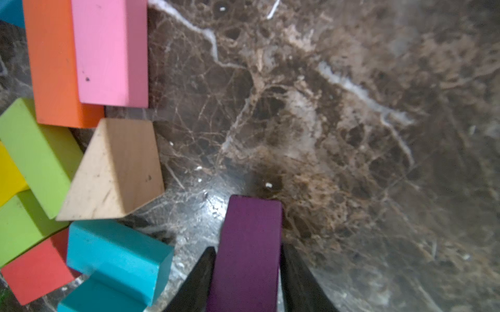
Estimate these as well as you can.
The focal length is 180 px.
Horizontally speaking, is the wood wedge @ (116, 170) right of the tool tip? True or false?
False.

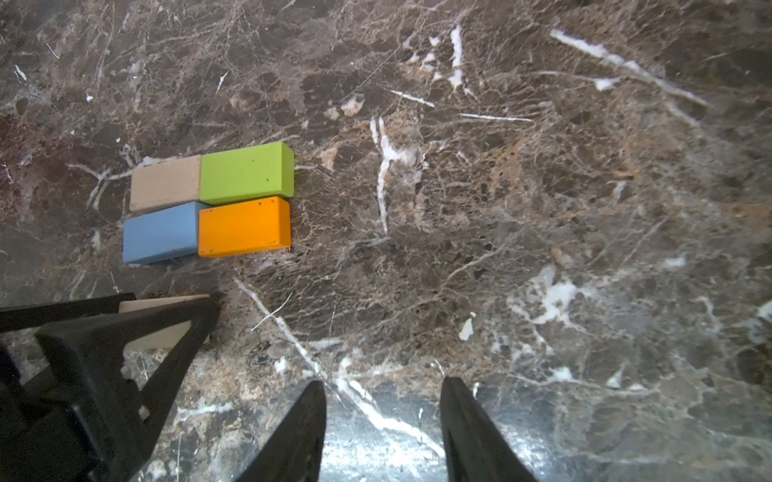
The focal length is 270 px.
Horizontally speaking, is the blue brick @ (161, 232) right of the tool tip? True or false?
False.

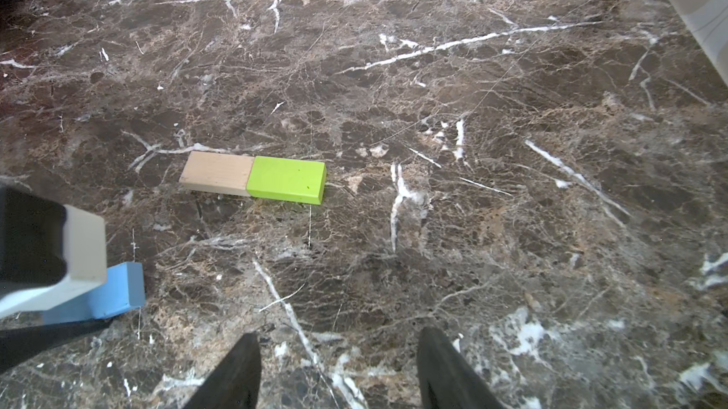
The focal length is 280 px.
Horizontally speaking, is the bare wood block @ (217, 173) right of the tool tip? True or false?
False.

